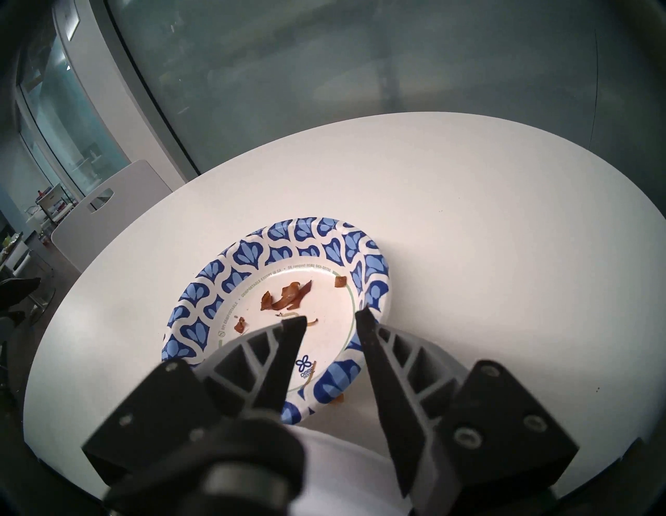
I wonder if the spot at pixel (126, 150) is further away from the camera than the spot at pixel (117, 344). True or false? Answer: true
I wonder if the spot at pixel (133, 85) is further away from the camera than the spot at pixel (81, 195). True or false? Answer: false
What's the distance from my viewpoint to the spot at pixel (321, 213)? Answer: Maybe 31.6 centimeters.
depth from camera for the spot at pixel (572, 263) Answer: That's 16.8 centimeters.
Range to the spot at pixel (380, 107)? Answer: 59.1 centimeters or so.
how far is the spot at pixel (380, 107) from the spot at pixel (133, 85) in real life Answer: They're about 95.2 centimeters apart.
